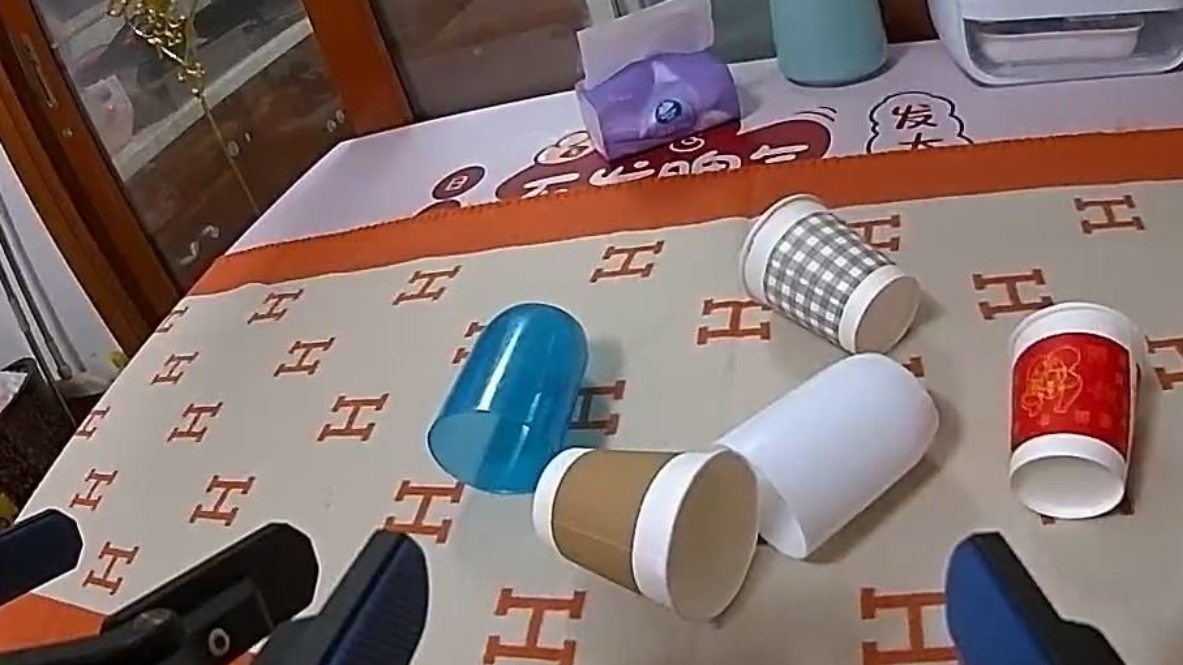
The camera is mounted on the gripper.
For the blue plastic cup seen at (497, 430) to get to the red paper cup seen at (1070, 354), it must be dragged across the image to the right.
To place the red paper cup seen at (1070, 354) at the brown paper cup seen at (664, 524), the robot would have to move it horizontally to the left in the image.
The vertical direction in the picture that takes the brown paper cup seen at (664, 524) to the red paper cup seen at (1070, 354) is up.
